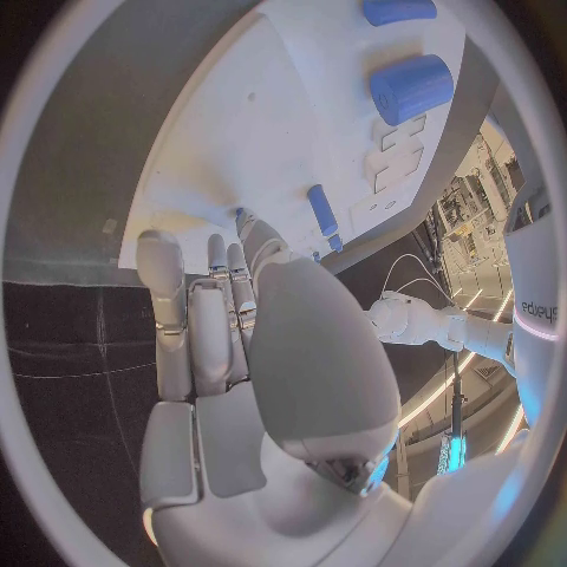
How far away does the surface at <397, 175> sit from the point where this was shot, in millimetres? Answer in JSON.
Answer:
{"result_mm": 142}
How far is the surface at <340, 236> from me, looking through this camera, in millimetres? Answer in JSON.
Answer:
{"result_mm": 302}
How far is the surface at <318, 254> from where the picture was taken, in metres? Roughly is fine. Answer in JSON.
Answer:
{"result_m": 0.35}
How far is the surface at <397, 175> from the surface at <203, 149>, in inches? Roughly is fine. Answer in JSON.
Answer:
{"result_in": 8}
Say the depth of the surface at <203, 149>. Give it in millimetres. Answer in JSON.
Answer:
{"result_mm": 74}
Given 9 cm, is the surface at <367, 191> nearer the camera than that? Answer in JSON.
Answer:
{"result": false}
